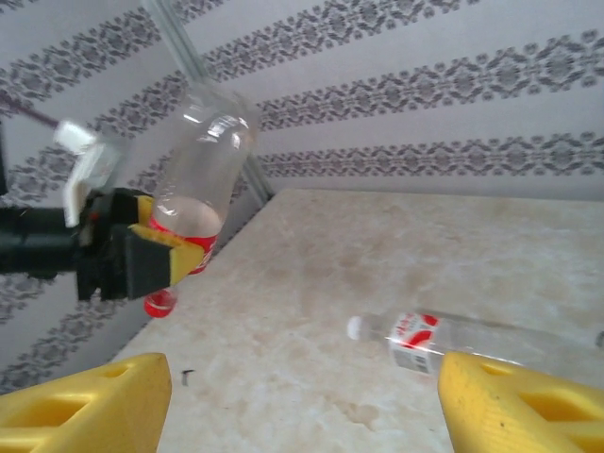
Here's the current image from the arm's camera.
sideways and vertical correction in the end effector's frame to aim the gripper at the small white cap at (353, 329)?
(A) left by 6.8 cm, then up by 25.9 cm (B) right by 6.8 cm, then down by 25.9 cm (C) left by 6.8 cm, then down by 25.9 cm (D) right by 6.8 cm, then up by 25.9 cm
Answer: B
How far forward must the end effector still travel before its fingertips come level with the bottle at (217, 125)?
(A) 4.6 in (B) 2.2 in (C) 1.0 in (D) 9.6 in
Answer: D
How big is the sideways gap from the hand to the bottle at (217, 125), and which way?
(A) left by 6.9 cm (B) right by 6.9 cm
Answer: A
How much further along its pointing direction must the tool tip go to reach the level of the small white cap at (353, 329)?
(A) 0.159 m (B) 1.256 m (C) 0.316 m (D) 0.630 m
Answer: C
